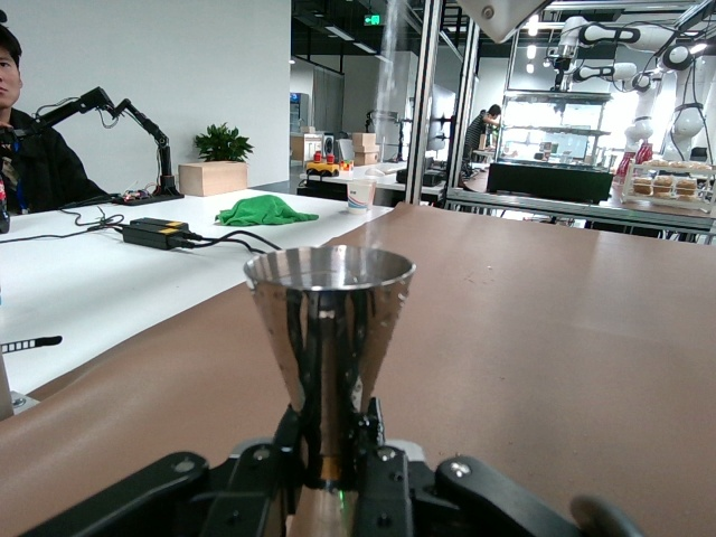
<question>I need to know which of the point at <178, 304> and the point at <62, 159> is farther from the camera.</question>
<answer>The point at <62, 159></answer>
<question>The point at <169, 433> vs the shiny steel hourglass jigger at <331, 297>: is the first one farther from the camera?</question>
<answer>Yes</answer>
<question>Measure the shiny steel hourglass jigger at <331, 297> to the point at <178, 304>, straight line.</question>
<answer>19.9 in</answer>
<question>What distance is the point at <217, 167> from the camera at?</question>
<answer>54.6 in</answer>
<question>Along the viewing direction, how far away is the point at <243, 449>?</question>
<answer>4.9 in</answer>
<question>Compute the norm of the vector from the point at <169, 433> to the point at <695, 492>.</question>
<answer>14.7 in</answer>
